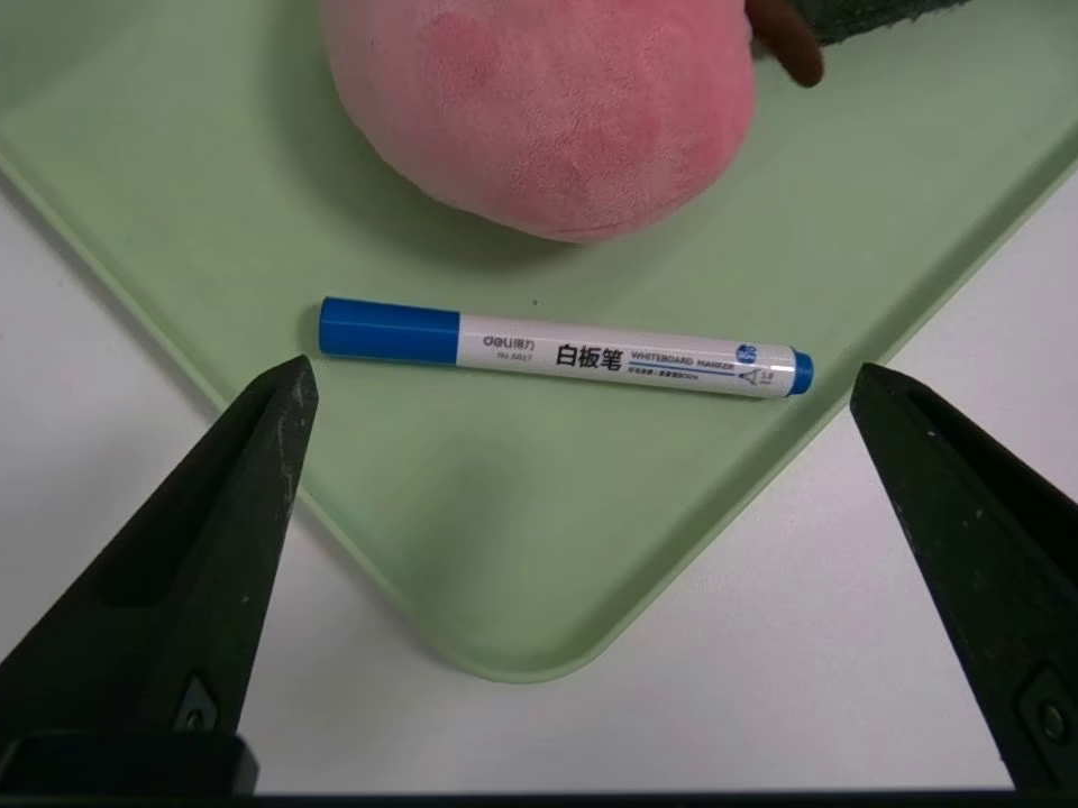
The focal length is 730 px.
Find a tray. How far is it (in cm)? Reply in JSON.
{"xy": [520, 495], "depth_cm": 21.4}
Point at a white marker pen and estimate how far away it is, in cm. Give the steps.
Location: (390, 332)
Opposite edges: (319, 325), (812, 373)
Size in pixels = √((812 - 319)² + (373 - 325)²) = 495 px
Actual size ≈ 14.3 cm
Distance from the camera = focal length × actual size / size in pixels = 730 × 14.3 / 495 = 21.1 cm
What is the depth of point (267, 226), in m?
0.213
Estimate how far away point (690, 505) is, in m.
0.221
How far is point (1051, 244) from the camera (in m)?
0.250
